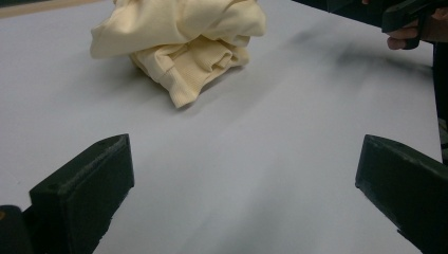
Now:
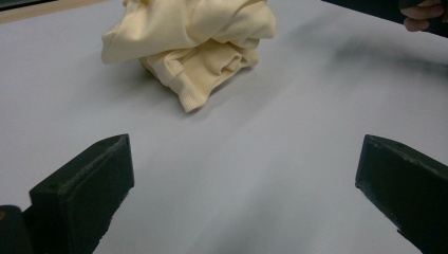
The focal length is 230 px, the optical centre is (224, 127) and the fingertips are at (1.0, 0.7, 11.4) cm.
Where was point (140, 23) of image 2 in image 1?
[130, 17]
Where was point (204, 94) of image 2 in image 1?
[195, 90]
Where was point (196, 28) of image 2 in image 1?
[186, 23]
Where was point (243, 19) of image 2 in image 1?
[233, 15]
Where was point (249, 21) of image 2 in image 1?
[240, 18]
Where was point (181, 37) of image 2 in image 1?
[172, 32]
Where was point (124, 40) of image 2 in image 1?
[113, 33]
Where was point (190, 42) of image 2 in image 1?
[181, 38]
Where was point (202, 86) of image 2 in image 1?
[193, 82]
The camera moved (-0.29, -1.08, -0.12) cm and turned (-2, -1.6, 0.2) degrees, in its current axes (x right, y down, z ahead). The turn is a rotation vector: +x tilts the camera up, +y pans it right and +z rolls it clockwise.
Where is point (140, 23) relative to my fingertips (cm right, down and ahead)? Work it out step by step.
Same point in image 1: (130, 17)
Lens distortion: small, but the shift is too small to rely on once the turn is undone
Depth ≈ 17.2 cm
Right of the camera = (x − centre x) × depth / focal length = (140 − 224) × 17.2 / 230 = -6.3 cm
Down from the camera = (y − centre y) × depth / focal length = (23 − 127) × 17.2 / 230 = -7.8 cm
Offset = (right, down, depth) − fingertips = (-6.3, -7.8, 17.2) − (1.0, 0.7, 11.4) = (-7.3, -8.5, 5.8) cm
Would the fingertips close on that exact spot? no
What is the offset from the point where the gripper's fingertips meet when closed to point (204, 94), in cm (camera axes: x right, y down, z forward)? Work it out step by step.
Same point in image 1: (195, 90)
Lens distortion: small
Corrected for the turn = (195, 90) rotated by (2, 1.6, -0.2) degrees = (201, 82)
Parallax in y = 82 − 94 = -12 px
Pixels from centre = 82 − 127 = -45 px
Depth = (focal length × move down − pixels from centre × move ahead) / parallax = (230 × (-1.08) − (-45) × (-0.12)) / (-12) = (-248.4 − 5.4) / (-12) = -253.8 / (-12) = 21.2 cm
Right of the camera = (x − centre x) × depth / focal length = (204 − 224) × 21.2 / 230 = -1.8 cm
Down from the camera = (y − centre y) × depth / focal length = (94 − 127) × 21.2 / 230 = -3.0 cm
Offset = (right, down, depth) − fingertips = (-1.8, -3.0, 21.2) − (1.0, 0.7, 11.4) = (-2.8, -3.7, 9.8) cm
Would the fingertips close on that exact spot? no
